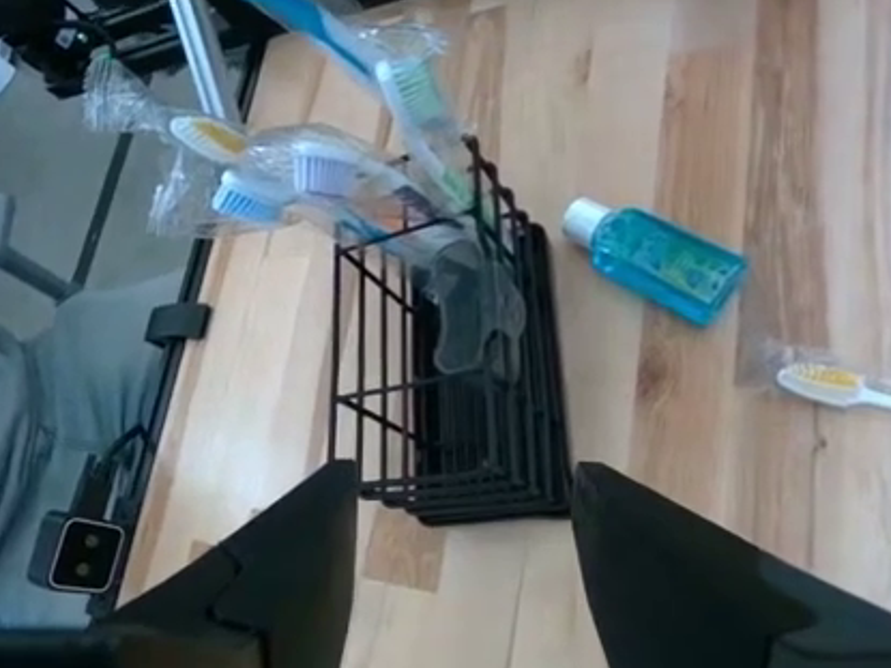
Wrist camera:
claw tip to the toothbrushing station at (443, 357) distance (meters): 0.189
